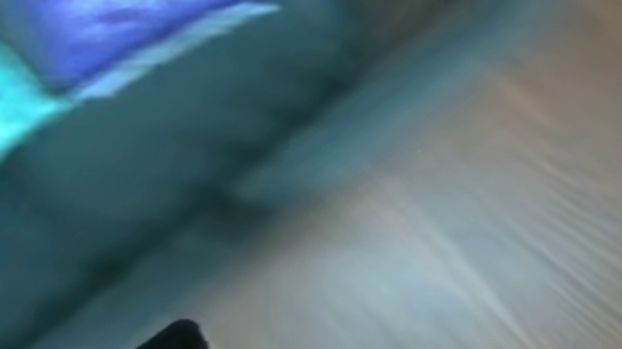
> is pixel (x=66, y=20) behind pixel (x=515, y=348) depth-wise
No
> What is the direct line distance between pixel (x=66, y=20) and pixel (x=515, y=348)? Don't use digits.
Thirty-six centimetres
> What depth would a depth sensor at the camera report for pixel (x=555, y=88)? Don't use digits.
Forty-seven centimetres
